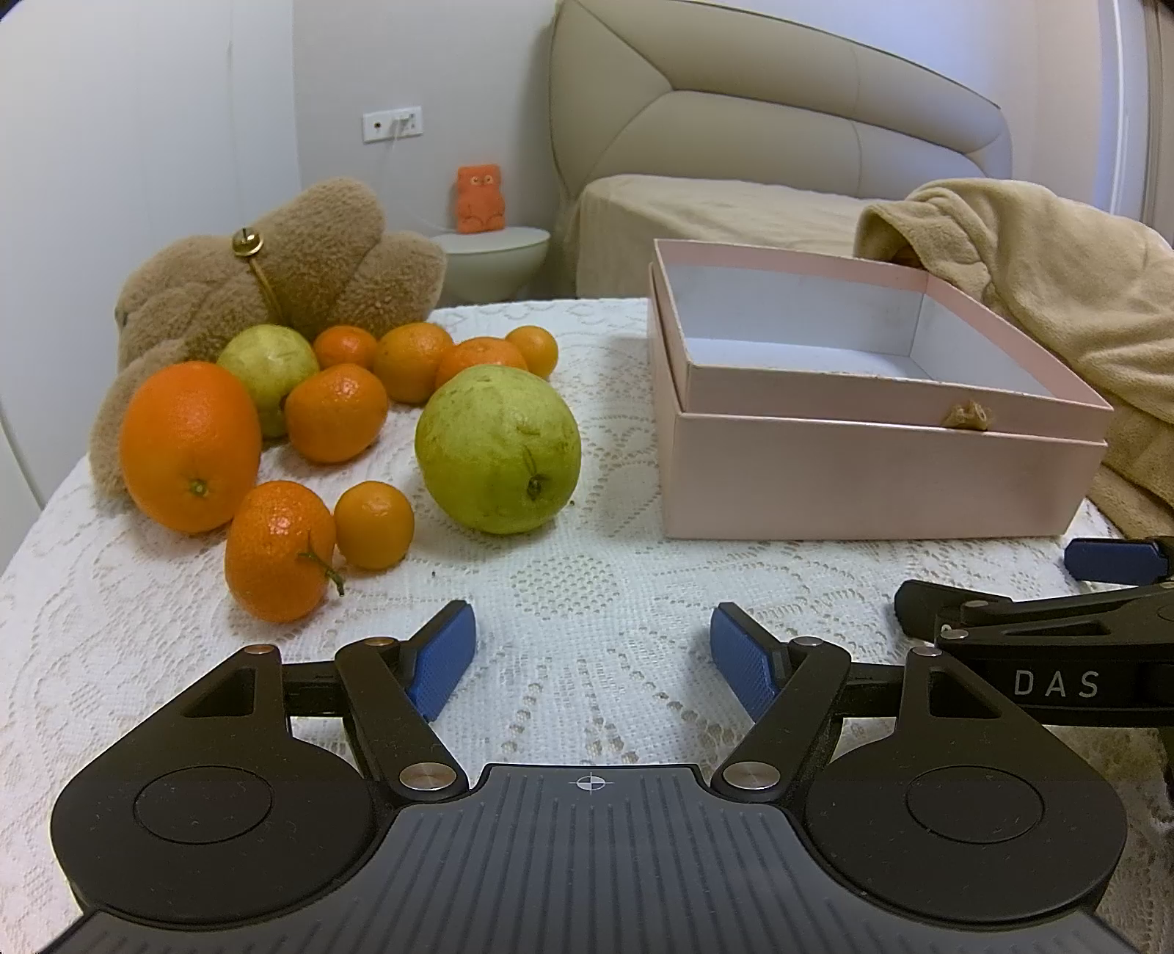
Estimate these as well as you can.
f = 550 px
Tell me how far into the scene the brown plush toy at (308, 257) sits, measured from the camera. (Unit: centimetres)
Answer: Close to 26.4 centimetres.
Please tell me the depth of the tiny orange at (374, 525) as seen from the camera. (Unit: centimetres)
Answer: Somewhere near 17.4 centimetres.
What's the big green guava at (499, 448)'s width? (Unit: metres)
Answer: I'd put it at 0.058 metres.
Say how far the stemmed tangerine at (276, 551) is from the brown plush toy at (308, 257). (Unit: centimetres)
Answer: About 20.6 centimetres apart.
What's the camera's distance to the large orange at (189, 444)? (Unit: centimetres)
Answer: 16.6 centimetres from the camera.
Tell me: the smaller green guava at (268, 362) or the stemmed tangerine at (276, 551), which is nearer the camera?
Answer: The stemmed tangerine is in front.
